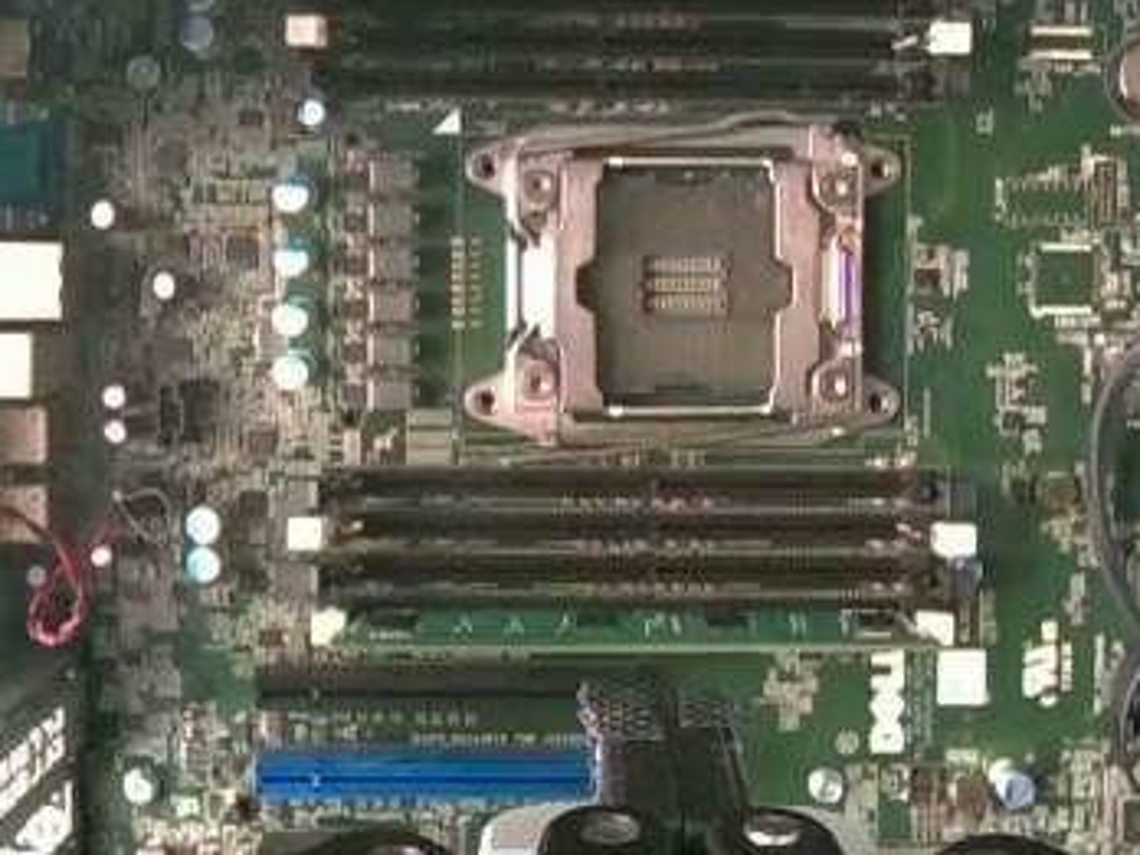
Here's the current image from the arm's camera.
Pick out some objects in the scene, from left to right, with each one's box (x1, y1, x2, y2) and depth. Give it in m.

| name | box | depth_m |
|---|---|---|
| blue pcie slot | [249, 744, 593, 803] | 0.305 |
| black ram slot | [314, 52, 947, 102] | 0.312 |
| black ram slot | [321, 465, 973, 514] | 0.312 |
| black ram slot | [321, 573, 950, 613] | 0.313 |
| black ram slot | [321, 531, 927, 577] | 0.313 |
| black ram slot | [324, 16, 927, 66] | 0.311 |
| black ram slot | [331, 504, 930, 541] | 0.313 |

